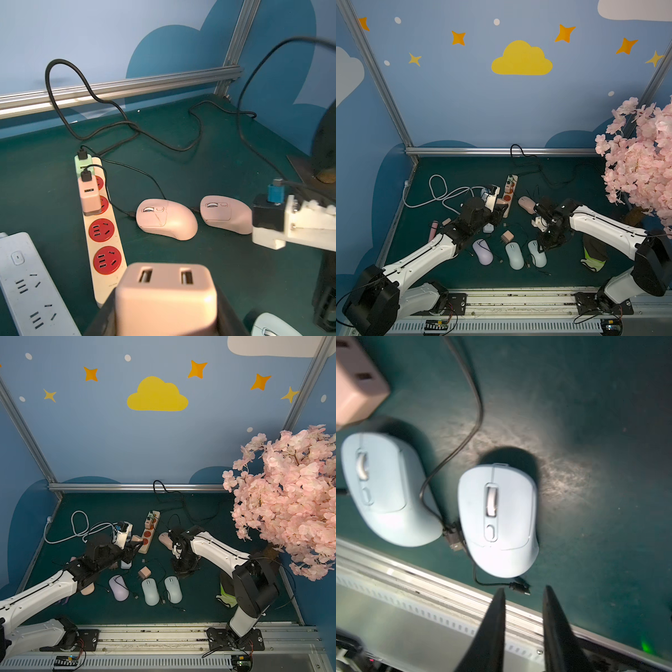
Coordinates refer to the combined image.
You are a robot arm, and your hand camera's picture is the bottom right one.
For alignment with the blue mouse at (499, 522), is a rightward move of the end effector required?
nope

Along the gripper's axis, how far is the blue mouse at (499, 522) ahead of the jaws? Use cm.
4.5 centimeters ahead.

